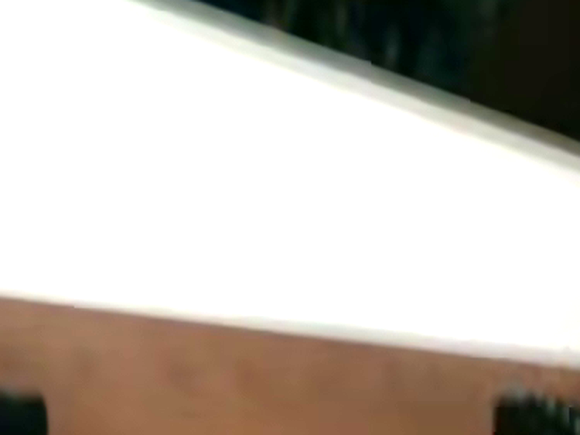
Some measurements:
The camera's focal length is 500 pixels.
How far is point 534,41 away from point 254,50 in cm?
64.1
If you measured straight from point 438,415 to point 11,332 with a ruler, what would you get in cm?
58.6
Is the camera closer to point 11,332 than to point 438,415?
yep
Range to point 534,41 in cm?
92.7
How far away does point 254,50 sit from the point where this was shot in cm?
52.4
